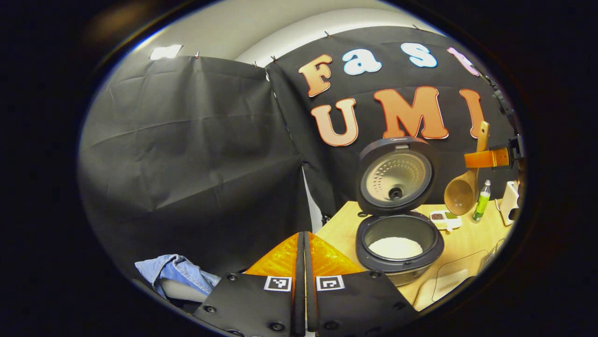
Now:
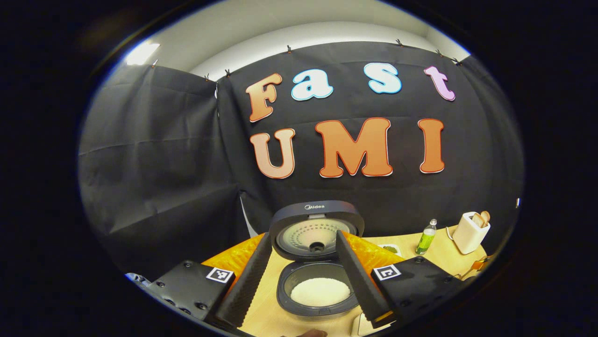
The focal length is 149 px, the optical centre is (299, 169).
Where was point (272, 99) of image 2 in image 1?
[327, 75]
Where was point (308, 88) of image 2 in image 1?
[359, 64]
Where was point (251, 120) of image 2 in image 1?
[310, 94]
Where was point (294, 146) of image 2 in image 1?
[356, 113]
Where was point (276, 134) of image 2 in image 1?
[337, 104]
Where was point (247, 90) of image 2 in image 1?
[300, 70]
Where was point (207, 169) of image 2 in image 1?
[272, 142]
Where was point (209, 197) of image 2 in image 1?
[275, 168]
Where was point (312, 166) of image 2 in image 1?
[375, 131]
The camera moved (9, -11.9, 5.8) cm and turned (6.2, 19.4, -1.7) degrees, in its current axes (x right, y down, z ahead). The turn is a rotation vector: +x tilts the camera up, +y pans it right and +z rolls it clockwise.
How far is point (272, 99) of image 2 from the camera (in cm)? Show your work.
In image 1: (327, 75)
Lens distortion: too large to triangulate
Estimated depth ≈ 82.1 cm
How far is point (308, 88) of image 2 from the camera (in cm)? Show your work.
In image 1: (359, 64)
Lens distortion: too large to triangulate
Estimated depth ≈ 71.3 cm
